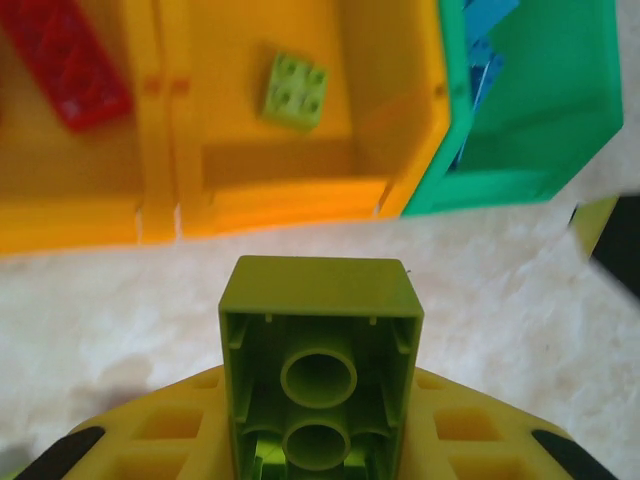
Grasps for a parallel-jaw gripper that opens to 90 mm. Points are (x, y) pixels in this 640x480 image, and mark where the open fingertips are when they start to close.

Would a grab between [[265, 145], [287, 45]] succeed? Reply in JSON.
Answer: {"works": true}

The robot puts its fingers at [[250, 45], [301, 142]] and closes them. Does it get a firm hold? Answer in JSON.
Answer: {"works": false, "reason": "blocked"}

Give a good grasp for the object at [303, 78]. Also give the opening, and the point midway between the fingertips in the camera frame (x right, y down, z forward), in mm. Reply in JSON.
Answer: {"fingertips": [[285, 160], [287, 36]], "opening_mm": 71, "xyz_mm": [-15, -83, 225]}

